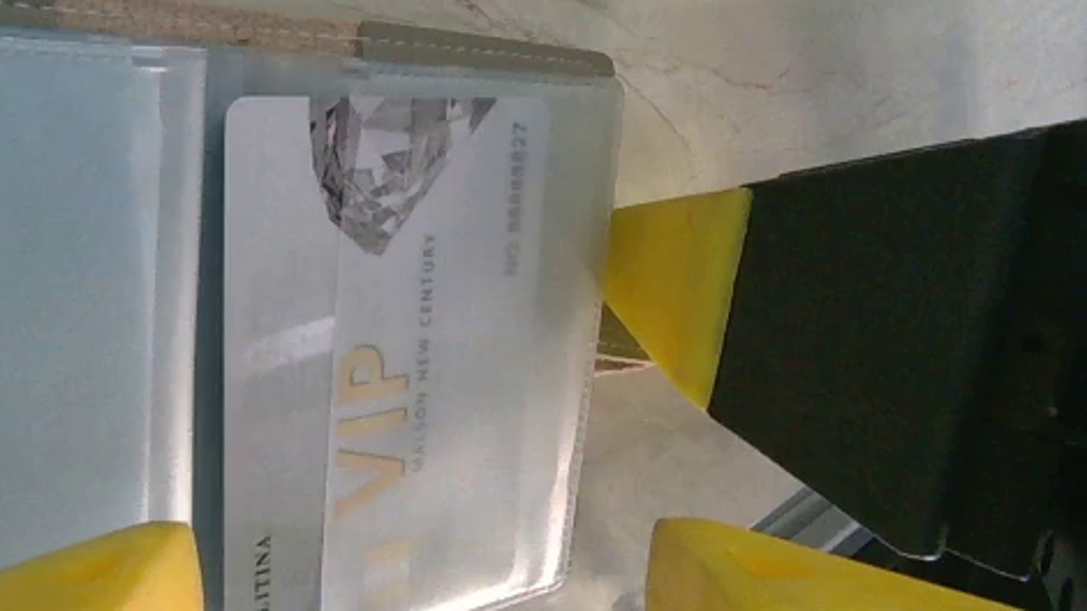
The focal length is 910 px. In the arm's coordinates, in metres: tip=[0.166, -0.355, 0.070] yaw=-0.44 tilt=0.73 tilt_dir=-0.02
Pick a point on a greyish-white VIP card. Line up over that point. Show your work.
Greyish-white VIP card: pixel (385, 216)
Where the gripper would land: (228, 440)
Gap right in the image: about 0.025 m
Gap up in the image: about 0.028 m
Image right, in the arm's axes = (cos(yaw), sin(yaw)) = (cos(-0.44), sin(-0.44)) = (0.905, -0.426)
Image up, in the arm's axes = (-sin(yaw), cos(yaw)) = (0.426, 0.905)
Move = gap right * image right + gap up * image up = 0.025 * (0.905, -0.426) + 0.028 * (0.426, 0.905) = (0.035, 0.015) m
Target = tip + move = (0.166, -0.355) + (0.035, 0.015) = (0.201, -0.340) m
Distance to move = sqrt(0.035^2 + 0.015^2) = 0.038 m
Already lined up (within 0.02 m)? 0.038 >= 0.02, so no
